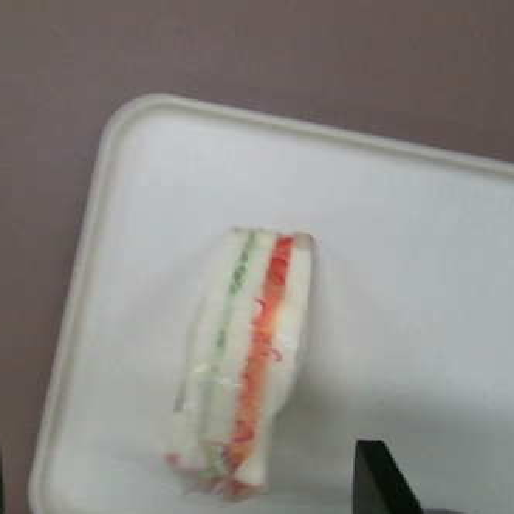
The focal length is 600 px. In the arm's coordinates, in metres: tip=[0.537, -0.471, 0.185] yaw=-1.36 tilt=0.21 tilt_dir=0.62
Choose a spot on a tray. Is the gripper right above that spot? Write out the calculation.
Tray: pixel (513, 324)
Going straight down, the gripper lands at: (220, 378)
Error right in the picture ≈ 0.155 m
Error up in the picture ≈ 0.017 m
Picture right, in the arm's axes = (cos(yaw), sin(yaw)) = (cos(-1.36), sin(-1.36)) = (0.209, -0.978)
Picture up, in the arm's axes = (-sin(yaw), cos(yaw)) = (0.978, 0.209)
Move = error right · picture right + error up · picture up = 0.155 · (0.209, -0.978) + 0.017 · (0.978, 0.209) = (0.049, -0.148) m
Target = tip + move = (0.537, -0.471) + (0.049, -0.148) = (0.586, -0.619) m
Length of the move = √(0.049² + (-0.148)²) = 0.156 m
Lined up (within 0.02 m)? 0.156 ≥ 0.02, so no
